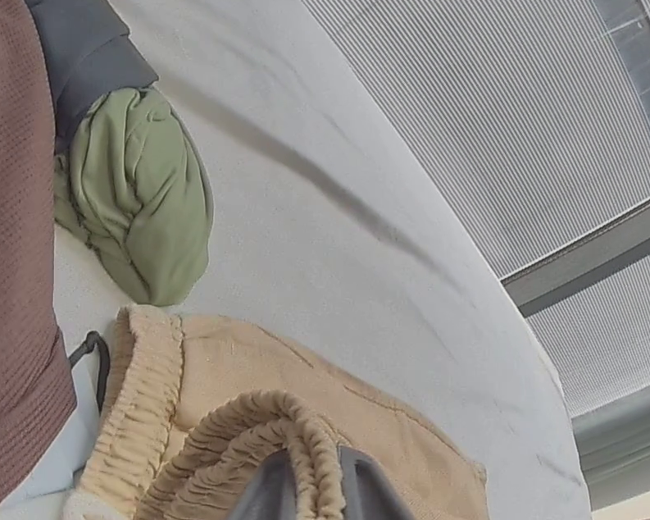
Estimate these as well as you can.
**Question:** Which has the larger depth value, pixel (x=69, y=70) or pixel (x=553, y=289)? Reply in plain English.
**Answer:** Of pixel (x=69, y=70) and pixel (x=553, y=289), the one with the larger depth is pixel (x=553, y=289).

**Question:** Which has the larger depth value, pixel (x=91, y=440) or pixel (x=86, y=286)? Reply in plain English.
**Answer:** Of pixel (x=91, y=440) and pixel (x=86, y=286), the one with the larger depth is pixel (x=86, y=286).

**Question:** Which has the larger depth value, pixel (x=594, y=27) or pixel (x=442, y=384)? Reply in plain English.
**Answer:** Of pixel (x=594, y=27) and pixel (x=442, y=384), the one with the larger depth is pixel (x=594, y=27).

**Question:** What is the true 3D distance from pixel (x=91, y=440) to pixel (x=553, y=289), in metres? Reply in plain English.
**Answer:** The real-world distance between pixel (x=91, y=440) and pixel (x=553, y=289) is approximately 1.480 m.

